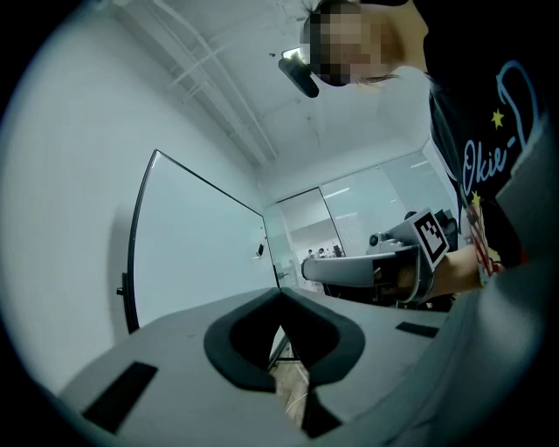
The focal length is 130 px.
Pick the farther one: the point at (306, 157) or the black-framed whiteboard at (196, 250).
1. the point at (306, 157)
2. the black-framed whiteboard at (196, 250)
1. the point at (306, 157)
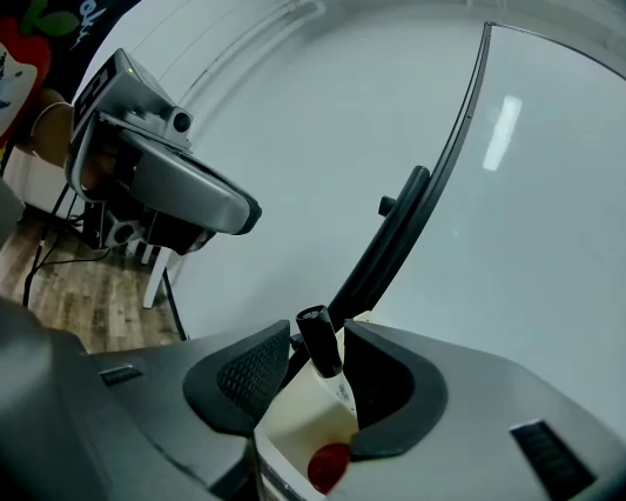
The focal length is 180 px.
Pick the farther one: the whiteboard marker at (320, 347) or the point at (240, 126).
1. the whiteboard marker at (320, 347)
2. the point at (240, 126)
2. the point at (240, 126)
